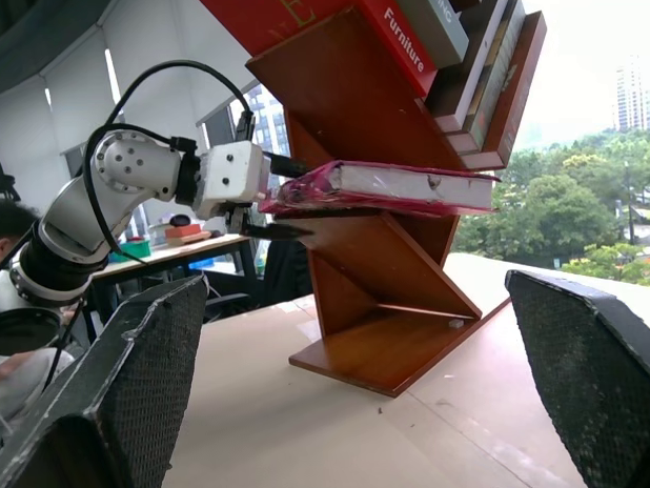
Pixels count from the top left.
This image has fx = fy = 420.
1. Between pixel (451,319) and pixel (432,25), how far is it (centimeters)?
Somewhere around 33.0 cm.
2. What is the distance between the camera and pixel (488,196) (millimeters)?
Somewhere near 324 mm.
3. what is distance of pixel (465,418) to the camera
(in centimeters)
Estimated at 33.6 cm.
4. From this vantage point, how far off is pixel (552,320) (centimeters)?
Approximately 8.1 cm.
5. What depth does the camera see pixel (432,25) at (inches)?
Roughly 13.5 in from the viewpoint.
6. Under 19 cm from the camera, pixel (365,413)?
no
